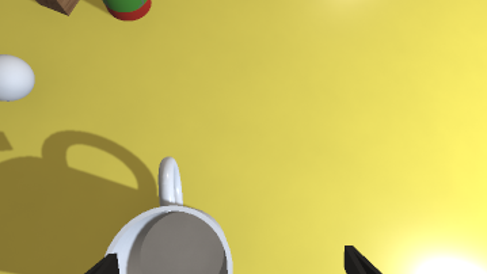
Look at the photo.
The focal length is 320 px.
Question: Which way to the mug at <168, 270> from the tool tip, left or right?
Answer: left

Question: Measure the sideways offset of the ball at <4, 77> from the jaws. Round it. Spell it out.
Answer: nineteen centimetres left

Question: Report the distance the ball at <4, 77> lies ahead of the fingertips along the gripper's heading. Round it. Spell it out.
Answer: fourteen centimetres

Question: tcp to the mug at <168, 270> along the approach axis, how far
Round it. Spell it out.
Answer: eleven centimetres

